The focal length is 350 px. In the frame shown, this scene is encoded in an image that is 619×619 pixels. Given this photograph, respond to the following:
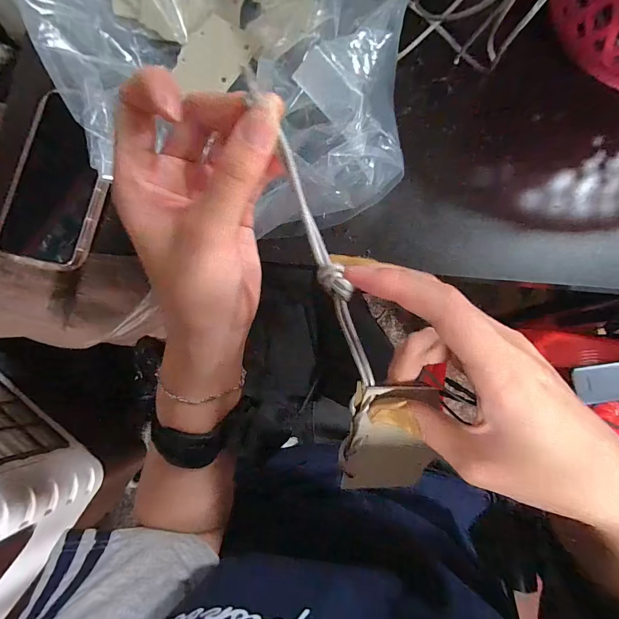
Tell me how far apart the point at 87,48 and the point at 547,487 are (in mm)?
469

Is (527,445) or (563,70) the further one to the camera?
(563,70)

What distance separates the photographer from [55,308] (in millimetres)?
459

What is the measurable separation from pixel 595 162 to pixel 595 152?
1.2 centimetres

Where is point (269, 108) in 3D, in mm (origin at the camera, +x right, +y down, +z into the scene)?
(-16, -81, 140)

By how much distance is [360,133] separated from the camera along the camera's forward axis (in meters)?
0.227

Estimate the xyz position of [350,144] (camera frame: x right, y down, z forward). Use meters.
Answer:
(0.027, -0.111, 0.233)

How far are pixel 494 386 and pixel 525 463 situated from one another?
0.037 m

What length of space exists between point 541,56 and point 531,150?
0.085m

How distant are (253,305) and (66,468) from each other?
2.049 ft

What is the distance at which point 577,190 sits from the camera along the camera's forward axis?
29.6 cm

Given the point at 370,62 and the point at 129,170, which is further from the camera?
the point at 370,62

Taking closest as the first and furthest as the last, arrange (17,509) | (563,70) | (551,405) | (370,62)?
(551,405) → (370,62) → (563,70) → (17,509)

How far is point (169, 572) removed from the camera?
23.8 centimetres

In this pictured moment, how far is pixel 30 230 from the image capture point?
0.378 metres

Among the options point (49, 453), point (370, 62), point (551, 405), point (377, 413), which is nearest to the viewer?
point (551, 405)

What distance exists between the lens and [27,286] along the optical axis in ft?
1.335

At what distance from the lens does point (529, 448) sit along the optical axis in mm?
141

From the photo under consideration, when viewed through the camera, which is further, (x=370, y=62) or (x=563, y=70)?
(x=563, y=70)

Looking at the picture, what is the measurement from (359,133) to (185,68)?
198mm

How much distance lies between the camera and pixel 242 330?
0.650 feet

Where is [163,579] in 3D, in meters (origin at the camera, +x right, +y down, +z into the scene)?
(-0.097, 0.180, 0.231)

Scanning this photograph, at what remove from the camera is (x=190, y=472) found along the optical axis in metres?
0.251
